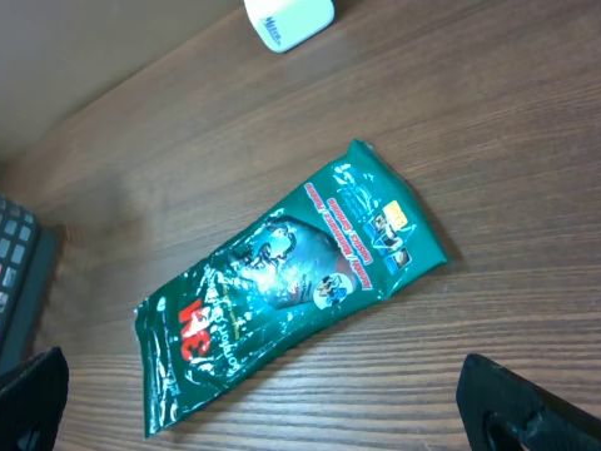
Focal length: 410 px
From the camera, how far is the spot at (198, 198)?
A. 46.6 centimeters
B. 5.9 centimeters
C. 11.7 centimeters
D. 23.3 centimeters
A
Work out how far the spot at (292, 204) is from the camera's viewpoint.
A. 36.4 centimeters
B. 71.9 centimeters
C. 141.9 centimeters
A
need distance the spot at (378, 140) to the spot at (341, 253)
A. 11.3 centimeters
B. 17.8 centimeters
C. 28.1 centimeters
A
The spot at (145, 189) or the spot at (341, 253): which one is nearer the camera?
A. the spot at (341, 253)
B. the spot at (145, 189)
A
For the spot at (378, 140) and the spot at (348, 262), which is farther from the camera?
A. the spot at (348, 262)
B. the spot at (378, 140)
B
50 centimeters — is the spot at (294, 360) closer than that to the camera?
A. No
B. Yes
B
